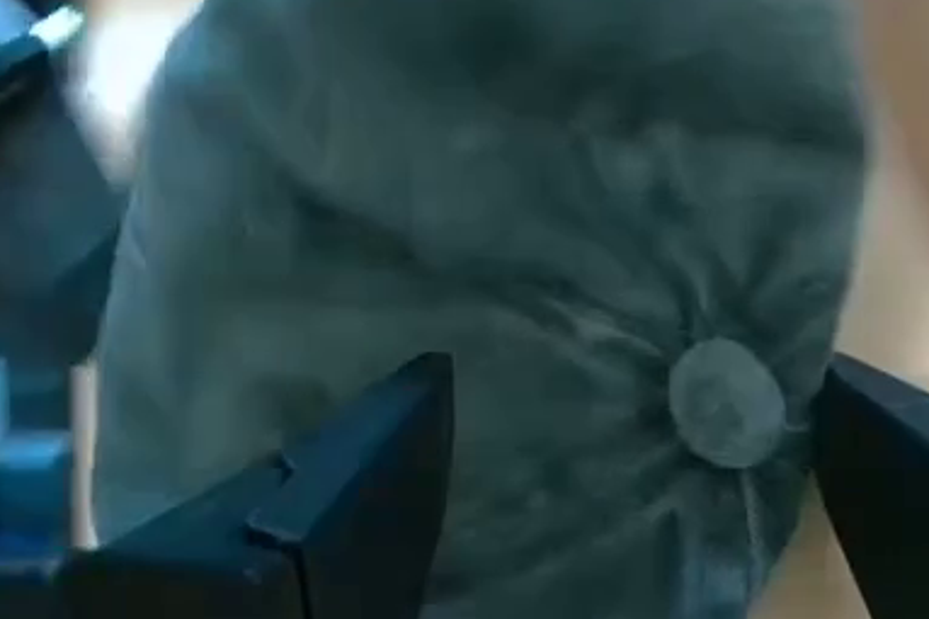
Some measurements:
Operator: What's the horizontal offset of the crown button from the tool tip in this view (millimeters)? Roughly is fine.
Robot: right 11
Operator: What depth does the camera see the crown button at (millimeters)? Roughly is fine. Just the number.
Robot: 108
